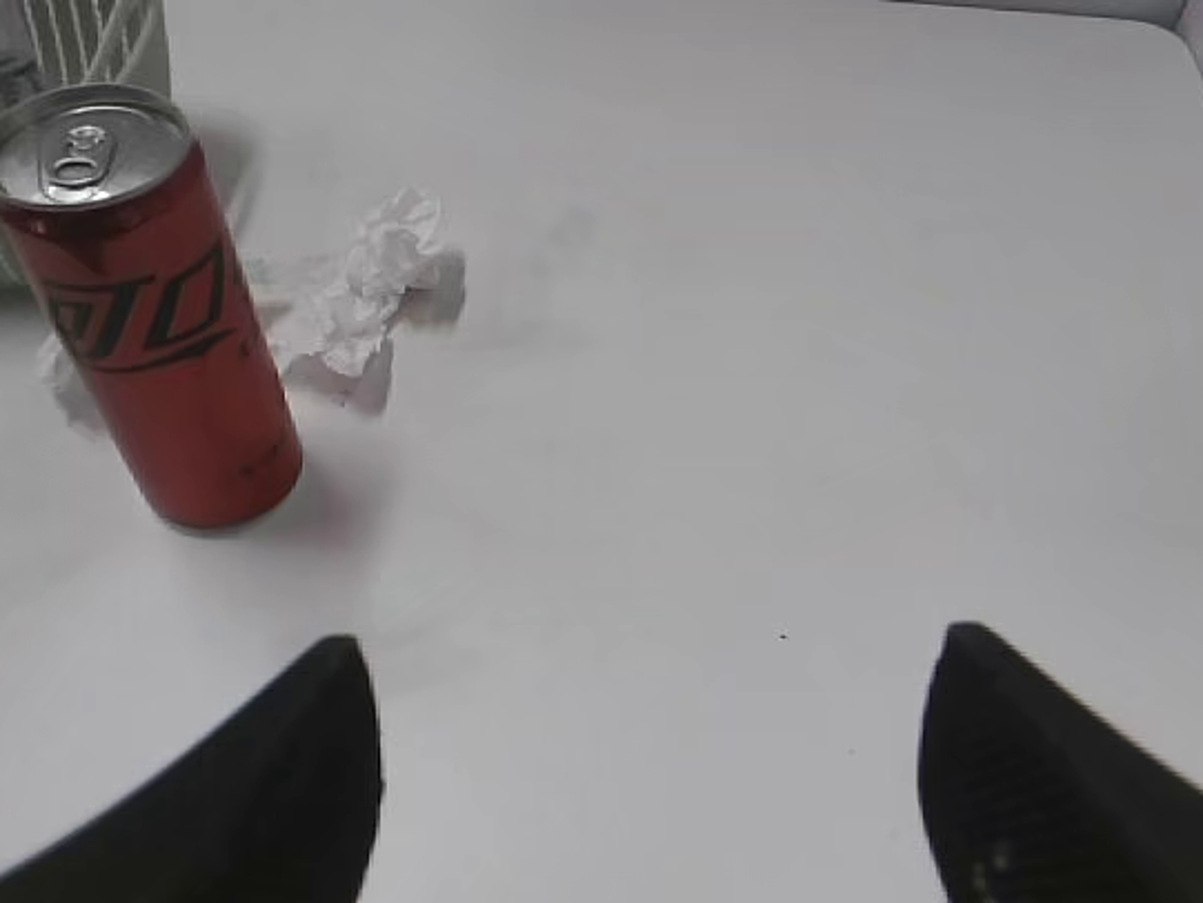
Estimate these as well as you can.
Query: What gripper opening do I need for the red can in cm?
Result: approx. 5.5 centimetres
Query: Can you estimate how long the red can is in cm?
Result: approx. 14.5 centimetres
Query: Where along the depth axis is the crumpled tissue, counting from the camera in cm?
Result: approx. 44.5 centimetres
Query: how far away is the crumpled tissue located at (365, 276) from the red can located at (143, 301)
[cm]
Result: approx. 14.9 centimetres
